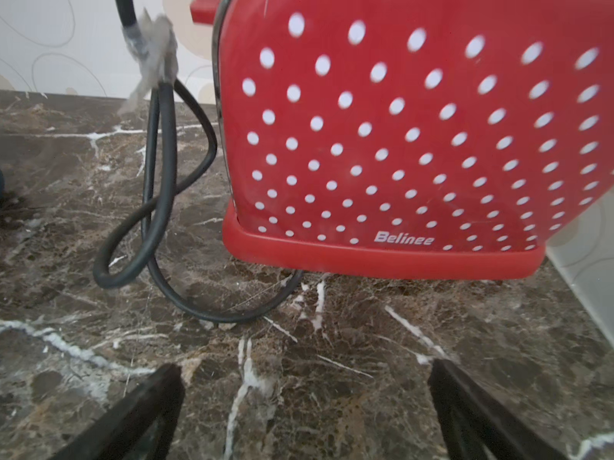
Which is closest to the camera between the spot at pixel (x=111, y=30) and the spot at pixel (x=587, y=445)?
spot at pixel (x=587, y=445)

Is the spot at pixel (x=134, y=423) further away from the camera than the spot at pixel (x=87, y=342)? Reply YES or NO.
NO

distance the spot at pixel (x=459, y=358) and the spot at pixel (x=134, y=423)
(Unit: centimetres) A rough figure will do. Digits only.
20

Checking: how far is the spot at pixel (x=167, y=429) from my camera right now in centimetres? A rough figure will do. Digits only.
9

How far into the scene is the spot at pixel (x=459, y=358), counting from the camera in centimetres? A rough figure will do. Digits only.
19

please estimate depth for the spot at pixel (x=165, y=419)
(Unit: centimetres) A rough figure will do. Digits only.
9

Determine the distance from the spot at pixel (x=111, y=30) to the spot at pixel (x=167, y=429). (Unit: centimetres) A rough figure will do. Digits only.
48

